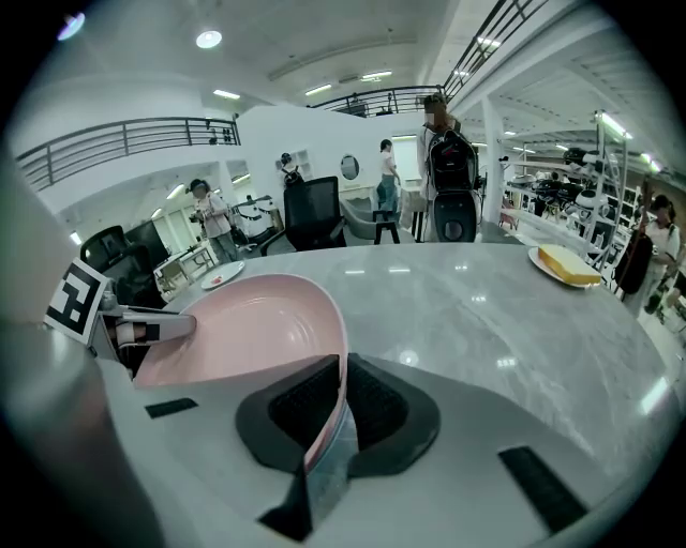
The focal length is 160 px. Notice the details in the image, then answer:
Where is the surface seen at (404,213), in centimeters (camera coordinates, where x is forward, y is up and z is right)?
(147.6, 61.3, 58.9)

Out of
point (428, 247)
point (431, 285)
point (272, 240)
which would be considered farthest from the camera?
point (272, 240)

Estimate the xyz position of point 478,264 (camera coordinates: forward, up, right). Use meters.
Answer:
(0.255, 0.021, 0.253)

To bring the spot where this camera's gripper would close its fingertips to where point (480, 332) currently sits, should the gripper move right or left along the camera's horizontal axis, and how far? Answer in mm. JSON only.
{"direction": "right", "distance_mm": 166}

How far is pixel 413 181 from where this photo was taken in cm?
445.2

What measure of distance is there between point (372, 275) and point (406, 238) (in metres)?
0.979

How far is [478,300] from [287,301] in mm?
255

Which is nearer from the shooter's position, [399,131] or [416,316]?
[416,316]

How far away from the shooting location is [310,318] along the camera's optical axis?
15.9 centimetres

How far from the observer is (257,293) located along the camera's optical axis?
0.195 meters

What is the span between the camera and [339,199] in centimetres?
108.6

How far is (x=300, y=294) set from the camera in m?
0.172

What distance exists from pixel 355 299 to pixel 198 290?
48.7cm

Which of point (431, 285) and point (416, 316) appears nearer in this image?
point (416, 316)

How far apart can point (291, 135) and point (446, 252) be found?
14.371 feet

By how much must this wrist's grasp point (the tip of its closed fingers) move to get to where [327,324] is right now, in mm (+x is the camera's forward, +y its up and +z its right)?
(40, 8, -9)

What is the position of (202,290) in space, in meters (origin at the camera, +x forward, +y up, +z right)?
(0.397, -0.044, -0.429)

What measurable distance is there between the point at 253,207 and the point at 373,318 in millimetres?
4049

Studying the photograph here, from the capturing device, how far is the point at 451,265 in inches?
10.63

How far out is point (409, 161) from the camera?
415.6 centimetres

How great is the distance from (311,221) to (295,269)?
2.935ft

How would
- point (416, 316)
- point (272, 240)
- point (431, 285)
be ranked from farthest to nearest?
point (272, 240) > point (431, 285) > point (416, 316)

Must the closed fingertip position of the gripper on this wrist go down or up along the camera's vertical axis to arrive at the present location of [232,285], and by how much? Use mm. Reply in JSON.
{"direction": "up", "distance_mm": 41}

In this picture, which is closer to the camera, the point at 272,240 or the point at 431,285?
the point at 431,285

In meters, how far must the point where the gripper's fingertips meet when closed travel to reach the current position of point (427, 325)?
0.130

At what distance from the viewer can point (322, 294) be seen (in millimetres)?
150

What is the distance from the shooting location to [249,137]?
303.0cm
